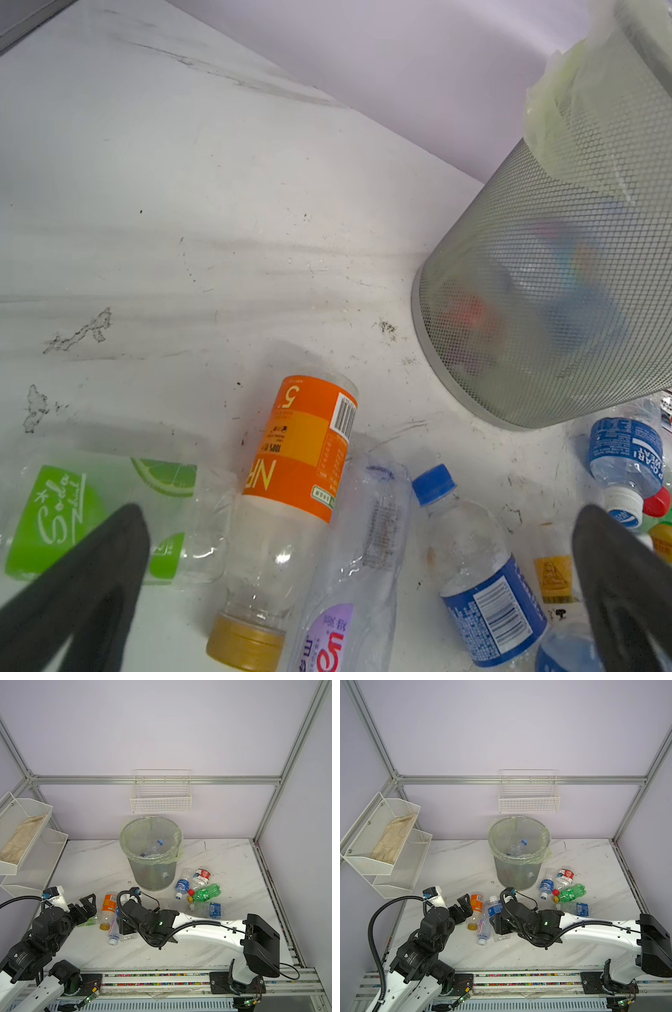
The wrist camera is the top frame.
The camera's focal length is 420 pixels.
* **finger alignment to the blue-cap bottle at (x=478, y=576) (mm):** 76 right and 200 down
* **left or right the green-label bottle at (x=53, y=518):** left
* **lateral move to align with the bin at (x=620, y=256) (mm):** 157 right
* **the green-label bottle at (x=53, y=518) z distance from camera (mm):** 195
* **the orange-label bottle at (x=305, y=448) from gripper fingertips (mm):** 178
